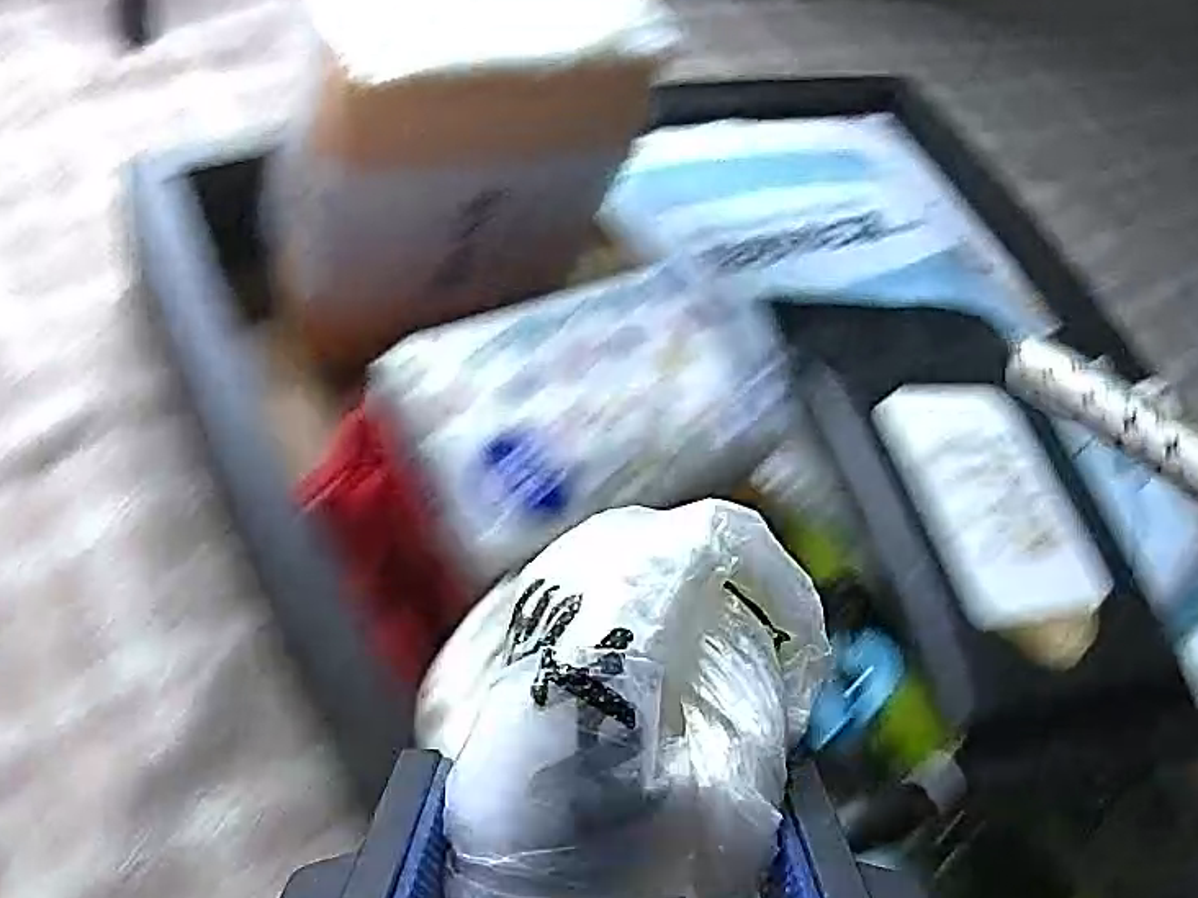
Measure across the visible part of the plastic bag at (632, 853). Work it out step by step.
True size ≈ 3.5 cm
Edges: (445, 812), (758, 881)
Size in pixels = sqrt((758 - 445)^2 + (881 - 812)^2) = 321 px
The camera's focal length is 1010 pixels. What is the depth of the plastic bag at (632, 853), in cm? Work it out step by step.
Depth = focal length * true size / size in pixels = 1010 * 3.5 / 321 = 11.0 cm
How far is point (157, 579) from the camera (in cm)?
23.4
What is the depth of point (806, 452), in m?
0.243
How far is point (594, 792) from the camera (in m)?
0.101
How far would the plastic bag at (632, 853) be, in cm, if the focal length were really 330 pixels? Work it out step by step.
Depth = focal length * true size / size in pixels = 330 * 3.5 / 321 = 3.6 cm
